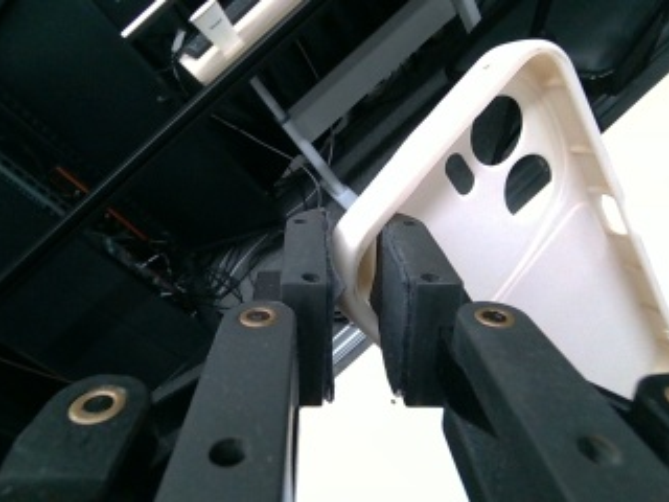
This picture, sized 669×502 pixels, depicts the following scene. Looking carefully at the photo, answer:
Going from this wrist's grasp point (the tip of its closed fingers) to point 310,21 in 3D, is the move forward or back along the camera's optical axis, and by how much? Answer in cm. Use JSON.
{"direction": "forward", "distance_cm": 73.4}

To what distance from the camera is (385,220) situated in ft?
0.356

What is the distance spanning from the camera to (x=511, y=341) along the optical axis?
69mm

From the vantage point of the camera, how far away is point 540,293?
0.175m

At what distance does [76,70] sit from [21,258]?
0.707 meters

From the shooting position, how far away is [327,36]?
1.594 metres

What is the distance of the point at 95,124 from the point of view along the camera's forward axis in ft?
4.518

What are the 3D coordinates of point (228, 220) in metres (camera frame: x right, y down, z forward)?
(-0.396, -0.114, 1.694)

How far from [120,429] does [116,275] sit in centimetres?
130.5

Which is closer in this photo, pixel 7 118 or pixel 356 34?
pixel 7 118

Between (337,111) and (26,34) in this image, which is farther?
(337,111)

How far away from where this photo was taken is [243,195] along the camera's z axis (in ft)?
5.298

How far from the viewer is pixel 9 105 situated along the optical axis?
1.317 m

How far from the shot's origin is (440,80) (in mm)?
1819

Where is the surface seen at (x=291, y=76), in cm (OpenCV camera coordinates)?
(-15.3, -62.1, 160.9)

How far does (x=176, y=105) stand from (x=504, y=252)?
1.342m

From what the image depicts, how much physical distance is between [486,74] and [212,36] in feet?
3.438

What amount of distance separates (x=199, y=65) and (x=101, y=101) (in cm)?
43.7

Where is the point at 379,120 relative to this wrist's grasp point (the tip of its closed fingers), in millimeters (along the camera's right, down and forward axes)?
(178, -548, 1769)

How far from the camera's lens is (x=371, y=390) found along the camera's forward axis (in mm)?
379

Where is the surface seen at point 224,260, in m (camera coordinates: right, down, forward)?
(-0.450, 0.038, 1.850)

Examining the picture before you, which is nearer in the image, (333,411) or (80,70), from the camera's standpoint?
(333,411)

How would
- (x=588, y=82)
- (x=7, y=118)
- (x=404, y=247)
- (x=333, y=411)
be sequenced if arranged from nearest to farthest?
1. (x=404, y=247)
2. (x=333, y=411)
3. (x=588, y=82)
4. (x=7, y=118)

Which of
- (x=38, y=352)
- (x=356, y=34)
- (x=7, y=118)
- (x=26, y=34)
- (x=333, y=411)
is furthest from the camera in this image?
(x=356, y=34)

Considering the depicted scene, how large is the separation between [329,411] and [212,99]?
2.118 feet

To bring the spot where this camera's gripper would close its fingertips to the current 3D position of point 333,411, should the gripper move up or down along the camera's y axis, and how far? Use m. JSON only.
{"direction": "down", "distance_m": 0.129}

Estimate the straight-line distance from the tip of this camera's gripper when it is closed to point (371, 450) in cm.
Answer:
27.1
